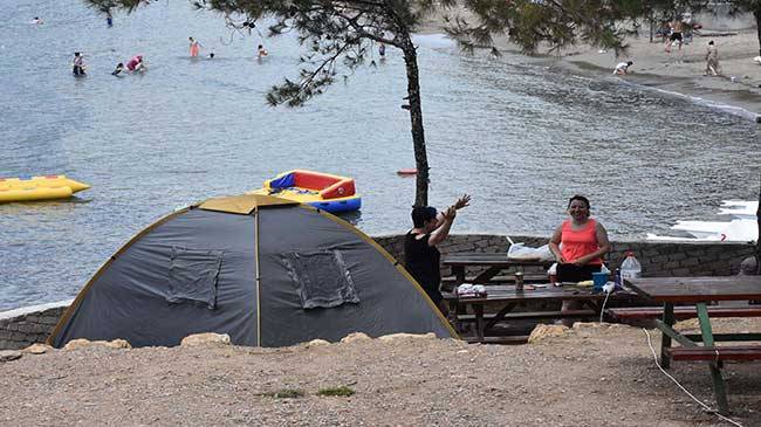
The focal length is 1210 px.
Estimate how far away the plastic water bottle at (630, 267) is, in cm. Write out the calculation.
Endpoints: (631, 251), (622, 284)
Physical span ~ 31.7 cm
Span in pixels = sqrt((631 - 622)**2 + (284 - 251)**2) = 34 px
Depth = focal length * physical span / span in pixels = 1210 * 31.7 / 34 = 1128.1 cm
